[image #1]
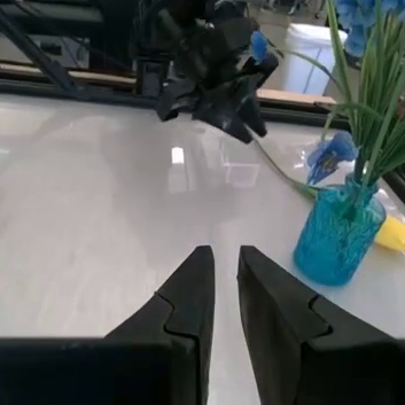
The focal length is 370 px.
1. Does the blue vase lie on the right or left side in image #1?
right
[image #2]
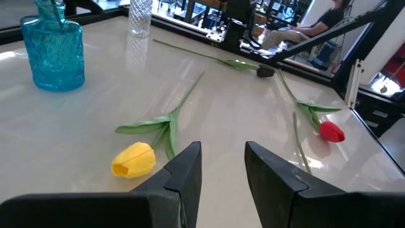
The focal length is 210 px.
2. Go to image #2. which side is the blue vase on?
left
